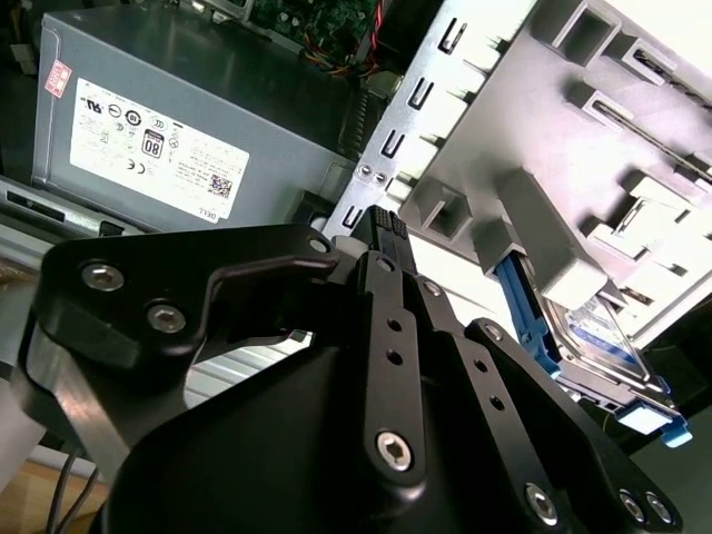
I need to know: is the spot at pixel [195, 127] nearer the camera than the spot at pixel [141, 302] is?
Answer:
No
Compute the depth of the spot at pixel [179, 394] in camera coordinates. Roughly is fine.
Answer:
Roughly 7 cm
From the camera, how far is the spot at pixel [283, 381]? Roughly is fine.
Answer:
Roughly 8 cm
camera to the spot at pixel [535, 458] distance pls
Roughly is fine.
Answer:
Roughly 7 cm
